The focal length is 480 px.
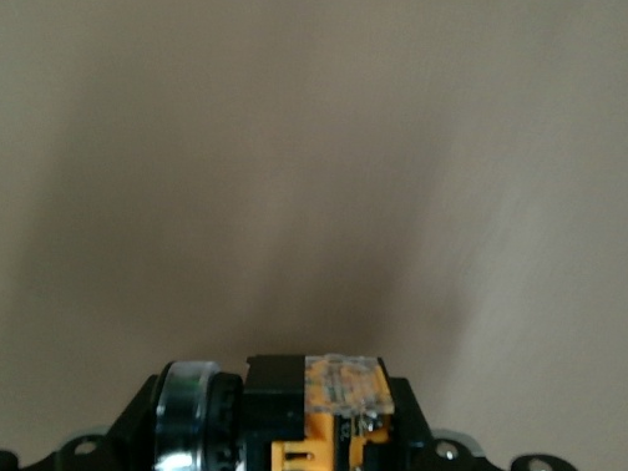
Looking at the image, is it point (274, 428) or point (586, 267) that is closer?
point (274, 428)

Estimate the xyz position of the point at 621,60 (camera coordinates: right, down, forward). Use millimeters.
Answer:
(139, -79, 214)

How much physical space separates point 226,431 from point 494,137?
17.2 centimetres

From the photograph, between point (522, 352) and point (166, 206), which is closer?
point (522, 352)

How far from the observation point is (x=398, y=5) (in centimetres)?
22.9

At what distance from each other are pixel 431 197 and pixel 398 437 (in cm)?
12.5

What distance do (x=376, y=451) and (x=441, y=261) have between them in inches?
4.61

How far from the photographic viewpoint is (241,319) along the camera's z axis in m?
0.239

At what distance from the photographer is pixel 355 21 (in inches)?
9.15

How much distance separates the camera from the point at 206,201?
242 millimetres

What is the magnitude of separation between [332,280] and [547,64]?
5.58 inches

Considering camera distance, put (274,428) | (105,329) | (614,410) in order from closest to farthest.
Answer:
(274,428), (614,410), (105,329)

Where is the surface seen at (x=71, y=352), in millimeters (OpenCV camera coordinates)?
(-127, 61, 252)

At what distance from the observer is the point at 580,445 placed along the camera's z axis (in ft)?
0.703

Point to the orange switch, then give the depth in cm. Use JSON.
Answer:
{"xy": [329, 428], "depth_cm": 12.4}

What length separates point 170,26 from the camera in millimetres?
247

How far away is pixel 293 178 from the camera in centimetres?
23.6

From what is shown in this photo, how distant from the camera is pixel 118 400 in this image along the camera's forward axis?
0.248 m
